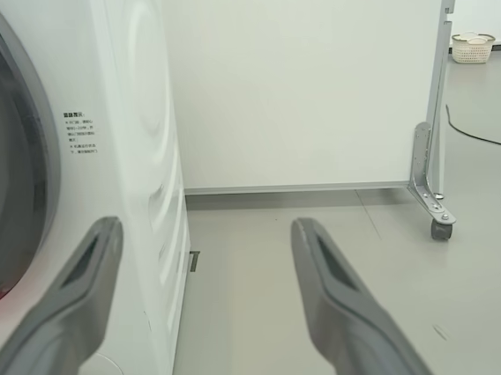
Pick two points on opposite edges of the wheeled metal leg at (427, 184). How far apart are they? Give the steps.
Actual span ~ 27.0 cm
Endpoints: (414, 133), (441, 239)
Span in pixels = sqrt((441 - 414)**2 + (239 - 133)**2) = 109 px
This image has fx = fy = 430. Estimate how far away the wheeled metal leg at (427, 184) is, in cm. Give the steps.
Distance = focal length * actual span / span in pixels = 430 * 27.0 / 109 = 106.5 cm
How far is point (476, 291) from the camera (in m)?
0.81
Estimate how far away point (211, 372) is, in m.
0.73
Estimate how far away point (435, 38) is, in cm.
93.4
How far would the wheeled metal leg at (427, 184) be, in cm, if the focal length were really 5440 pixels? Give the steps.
Distance = focal length * actual span / span in pixels = 5440 * 27.0 / 109 = 1347.5 cm
